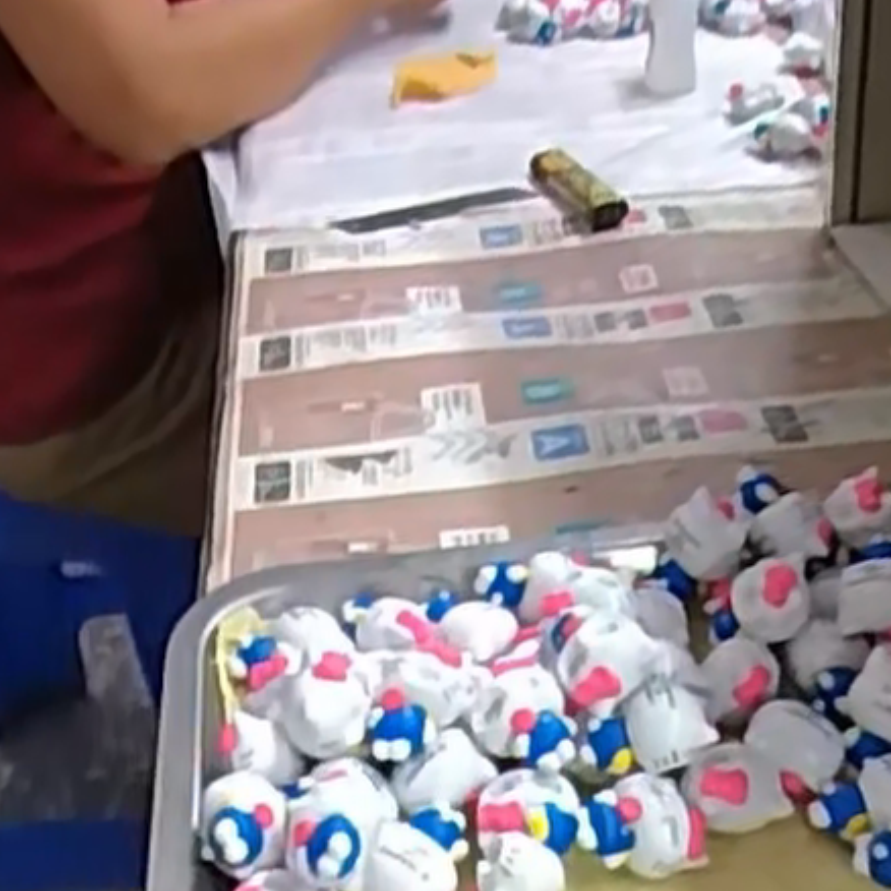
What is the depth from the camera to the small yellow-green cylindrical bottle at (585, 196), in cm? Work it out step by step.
Opposite edges: (532, 156), (620, 225)
Actual size across the line of sight ≈ 5.6 cm
Size in pixels = √((620 - 532)² + (225 - 156)²) = 112 px
Focal length ≈ 1520 px
Distance = focal length · actual size / size in pixels = 1520 · 5.6 / 112 = 76.0 cm
